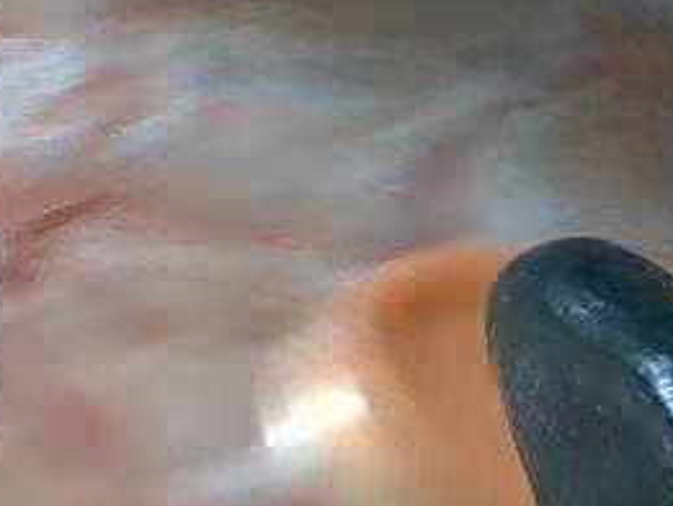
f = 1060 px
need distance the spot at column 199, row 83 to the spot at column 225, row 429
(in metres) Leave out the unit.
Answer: 0.289
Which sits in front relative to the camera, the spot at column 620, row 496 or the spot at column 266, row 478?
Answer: spot at column 620, row 496
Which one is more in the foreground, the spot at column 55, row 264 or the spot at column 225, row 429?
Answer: spot at column 225, row 429
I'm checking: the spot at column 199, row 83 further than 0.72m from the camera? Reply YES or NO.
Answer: NO
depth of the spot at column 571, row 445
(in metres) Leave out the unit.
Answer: 0.091
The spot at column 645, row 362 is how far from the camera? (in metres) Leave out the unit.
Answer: 0.080
